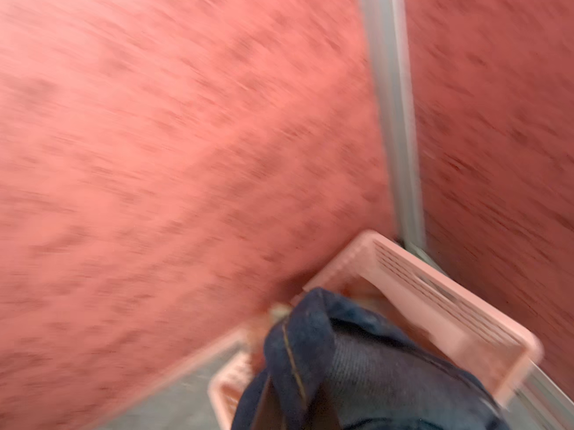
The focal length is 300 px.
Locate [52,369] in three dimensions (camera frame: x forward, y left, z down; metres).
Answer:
(0.486, 0.373, 0.229)

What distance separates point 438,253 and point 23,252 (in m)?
0.62

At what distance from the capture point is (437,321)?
0.45 metres

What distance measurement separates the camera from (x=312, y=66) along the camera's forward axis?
0.36 meters

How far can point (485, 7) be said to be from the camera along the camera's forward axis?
24.3 cm

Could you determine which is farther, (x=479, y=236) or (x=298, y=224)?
(x=298, y=224)

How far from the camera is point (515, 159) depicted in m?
0.29

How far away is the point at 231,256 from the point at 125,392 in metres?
0.35

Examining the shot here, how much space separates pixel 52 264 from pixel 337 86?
1.403 feet

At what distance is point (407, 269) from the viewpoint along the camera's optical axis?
469 mm

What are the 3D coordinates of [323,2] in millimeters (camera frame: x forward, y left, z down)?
(327, -41, -227)

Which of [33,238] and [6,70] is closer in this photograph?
[6,70]

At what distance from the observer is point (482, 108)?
298mm

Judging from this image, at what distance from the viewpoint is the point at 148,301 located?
1.555 ft

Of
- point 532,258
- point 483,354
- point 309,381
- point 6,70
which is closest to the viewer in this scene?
point 309,381

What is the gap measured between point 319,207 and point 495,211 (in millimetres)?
240

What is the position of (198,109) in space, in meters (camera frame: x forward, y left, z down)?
(0.343, 0.103, -0.116)

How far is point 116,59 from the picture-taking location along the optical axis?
11.41 inches

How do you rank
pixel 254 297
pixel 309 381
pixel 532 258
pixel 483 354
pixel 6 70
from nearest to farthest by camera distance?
pixel 309 381
pixel 6 70
pixel 532 258
pixel 483 354
pixel 254 297

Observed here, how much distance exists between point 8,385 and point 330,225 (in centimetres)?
56.0

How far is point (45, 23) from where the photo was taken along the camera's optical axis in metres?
0.26

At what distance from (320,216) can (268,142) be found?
16.2 centimetres

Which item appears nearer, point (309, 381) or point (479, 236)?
point (309, 381)
